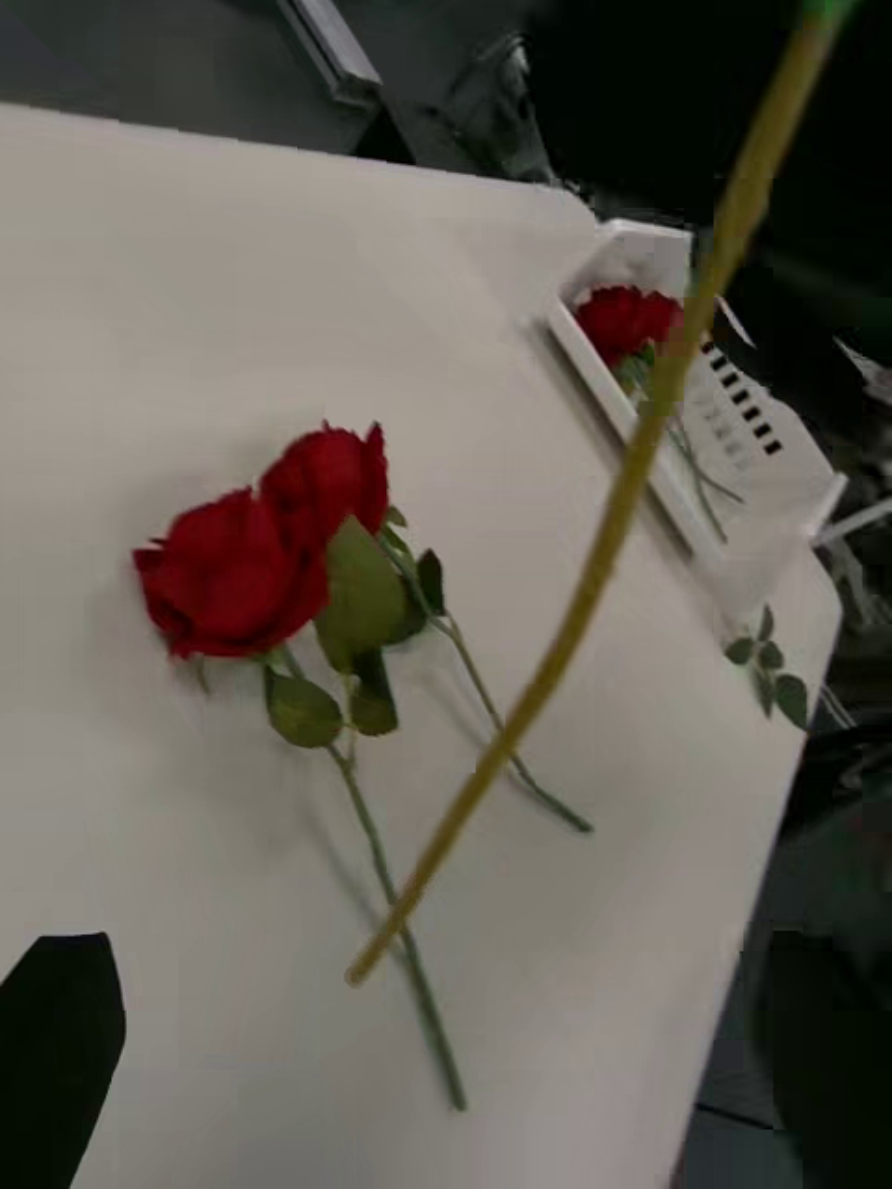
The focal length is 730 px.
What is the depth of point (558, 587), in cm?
58.4
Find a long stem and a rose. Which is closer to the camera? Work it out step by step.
Long stem: pixel (556, 807), depth ≈ 47.2 cm
Rose: pixel (231, 576), depth ≈ 31.4 cm
Depths: 31.4 < 47.2
Closer: rose
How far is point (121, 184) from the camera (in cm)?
45.7
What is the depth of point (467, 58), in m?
3.174
